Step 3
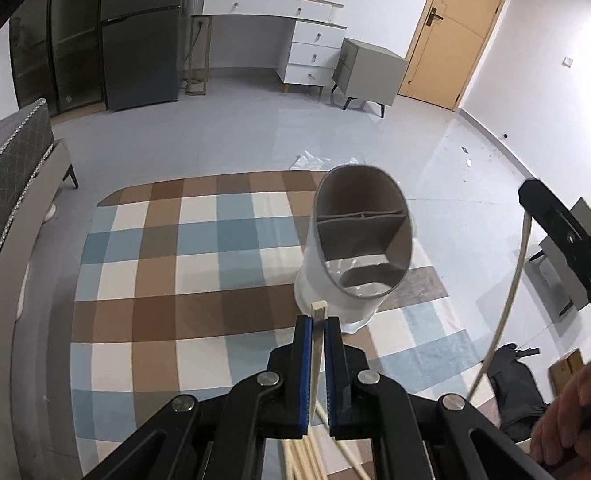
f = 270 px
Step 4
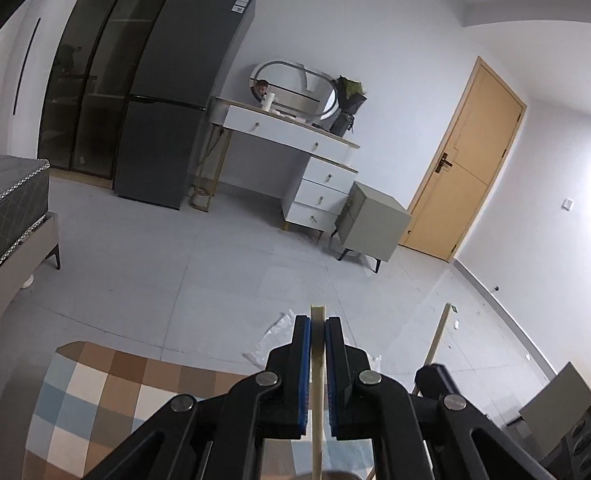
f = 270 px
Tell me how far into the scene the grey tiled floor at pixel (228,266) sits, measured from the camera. I'd say 129.3 centimeters.
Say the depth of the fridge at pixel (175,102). Close to 124.6 centimeters.
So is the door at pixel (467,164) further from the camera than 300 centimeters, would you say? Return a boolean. False
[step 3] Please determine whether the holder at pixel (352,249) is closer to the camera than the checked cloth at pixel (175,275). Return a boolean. True
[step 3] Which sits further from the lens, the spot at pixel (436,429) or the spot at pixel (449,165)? The more distant is the spot at pixel (449,165).
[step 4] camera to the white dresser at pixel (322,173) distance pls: Roughly 166.0 centimeters from the viewpoint.
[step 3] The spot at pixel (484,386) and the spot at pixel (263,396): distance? Straight line: 40.1 centimeters.
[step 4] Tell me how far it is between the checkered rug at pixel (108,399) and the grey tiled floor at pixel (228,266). I'd say 101.6 centimeters.
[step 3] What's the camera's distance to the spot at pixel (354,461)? Maybe 22.5 centimeters.
